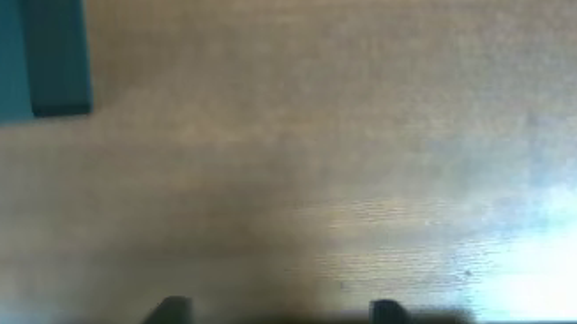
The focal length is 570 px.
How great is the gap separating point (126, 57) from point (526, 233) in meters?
0.288

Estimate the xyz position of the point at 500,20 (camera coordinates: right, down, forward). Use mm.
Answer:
(135, -91, 361)

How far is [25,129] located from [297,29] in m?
0.198

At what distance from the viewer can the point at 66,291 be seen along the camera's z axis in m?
0.402

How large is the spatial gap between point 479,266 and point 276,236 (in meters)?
0.135

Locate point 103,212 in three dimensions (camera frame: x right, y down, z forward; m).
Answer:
(-0.127, 0.034, 0.393)

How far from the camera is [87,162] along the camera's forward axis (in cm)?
38.9

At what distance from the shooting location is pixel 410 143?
37.5 centimetres

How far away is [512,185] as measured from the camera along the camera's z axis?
0.375m

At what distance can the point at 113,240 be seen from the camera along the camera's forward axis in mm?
396

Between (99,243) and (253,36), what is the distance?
177 mm

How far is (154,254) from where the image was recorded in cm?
39.5

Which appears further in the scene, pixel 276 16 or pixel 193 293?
pixel 193 293

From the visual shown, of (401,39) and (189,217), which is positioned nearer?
(401,39)

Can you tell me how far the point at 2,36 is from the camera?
298mm

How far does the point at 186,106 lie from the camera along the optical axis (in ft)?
1.247

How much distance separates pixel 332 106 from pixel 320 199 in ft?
0.205

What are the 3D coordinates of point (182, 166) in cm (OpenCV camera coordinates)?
(-7.1, 0.2, 38.6)

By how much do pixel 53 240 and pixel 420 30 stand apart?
0.938 feet

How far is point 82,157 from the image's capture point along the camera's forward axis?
389 mm
